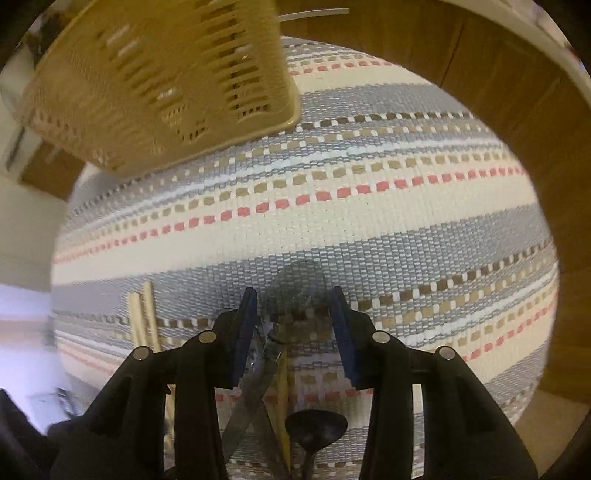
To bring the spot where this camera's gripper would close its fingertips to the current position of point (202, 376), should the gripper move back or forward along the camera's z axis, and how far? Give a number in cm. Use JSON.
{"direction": "back", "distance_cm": 7.1}

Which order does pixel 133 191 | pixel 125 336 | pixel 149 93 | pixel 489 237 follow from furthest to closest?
pixel 133 191 → pixel 125 336 → pixel 489 237 → pixel 149 93

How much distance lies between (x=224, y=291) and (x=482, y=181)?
19.8 cm

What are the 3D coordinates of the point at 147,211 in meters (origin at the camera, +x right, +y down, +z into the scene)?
(-0.117, -0.023, 0.153)

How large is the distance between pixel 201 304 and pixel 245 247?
0.157 feet

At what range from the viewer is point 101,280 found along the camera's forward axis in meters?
0.150

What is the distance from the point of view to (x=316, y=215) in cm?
13.4

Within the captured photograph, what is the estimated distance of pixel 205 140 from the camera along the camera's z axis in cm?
14.0

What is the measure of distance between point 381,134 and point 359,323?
124mm

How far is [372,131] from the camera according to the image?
13.9 centimetres

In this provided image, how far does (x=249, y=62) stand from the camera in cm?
8.7

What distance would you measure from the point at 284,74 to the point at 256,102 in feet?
0.085

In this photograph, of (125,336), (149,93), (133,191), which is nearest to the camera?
(149,93)

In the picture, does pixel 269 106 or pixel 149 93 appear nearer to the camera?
pixel 149 93

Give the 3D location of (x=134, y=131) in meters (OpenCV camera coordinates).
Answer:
(-0.106, -0.072, 0.110)

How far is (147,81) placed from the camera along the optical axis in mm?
77

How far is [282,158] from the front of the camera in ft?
0.472

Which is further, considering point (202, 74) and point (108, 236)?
point (108, 236)

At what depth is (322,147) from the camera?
0.141m

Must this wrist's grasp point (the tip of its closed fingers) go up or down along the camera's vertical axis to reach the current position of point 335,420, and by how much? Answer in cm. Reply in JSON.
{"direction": "down", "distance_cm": 7.2}

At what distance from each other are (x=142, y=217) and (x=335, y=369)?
6.97 inches

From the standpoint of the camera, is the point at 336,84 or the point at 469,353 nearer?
the point at 469,353

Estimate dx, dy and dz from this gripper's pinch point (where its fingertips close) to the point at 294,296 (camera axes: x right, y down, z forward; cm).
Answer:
(-0.1, -0.4, -0.2)

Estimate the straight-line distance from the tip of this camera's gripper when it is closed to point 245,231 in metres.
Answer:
0.053

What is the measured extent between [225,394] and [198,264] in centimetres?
8.9

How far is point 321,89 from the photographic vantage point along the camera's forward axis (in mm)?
152

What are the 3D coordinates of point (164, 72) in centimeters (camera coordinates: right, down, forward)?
(-6.5, -8.4, 7.6)
